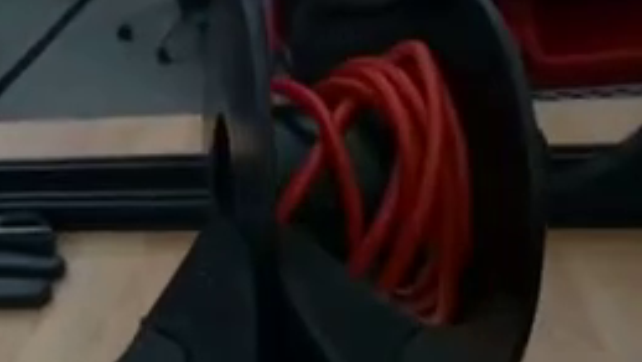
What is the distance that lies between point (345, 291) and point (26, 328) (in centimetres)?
40.9

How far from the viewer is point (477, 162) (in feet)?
0.435

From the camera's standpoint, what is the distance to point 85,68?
292.0cm

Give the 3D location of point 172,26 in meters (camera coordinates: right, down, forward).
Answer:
(-0.627, -0.649, 3.276)

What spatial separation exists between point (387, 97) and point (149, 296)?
0.365m

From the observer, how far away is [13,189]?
1.875 ft

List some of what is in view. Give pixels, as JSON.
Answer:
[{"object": "thin red-orange cord", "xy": [378, 182]}]

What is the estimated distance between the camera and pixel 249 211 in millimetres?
104

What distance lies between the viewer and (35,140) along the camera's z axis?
0.668 metres

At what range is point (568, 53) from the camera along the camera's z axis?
6.196ft

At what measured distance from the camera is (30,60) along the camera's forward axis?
3051 millimetres

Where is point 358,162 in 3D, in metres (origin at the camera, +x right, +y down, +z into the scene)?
(0.005, -0.003, 0.134)

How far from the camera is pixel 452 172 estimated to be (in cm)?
13.1
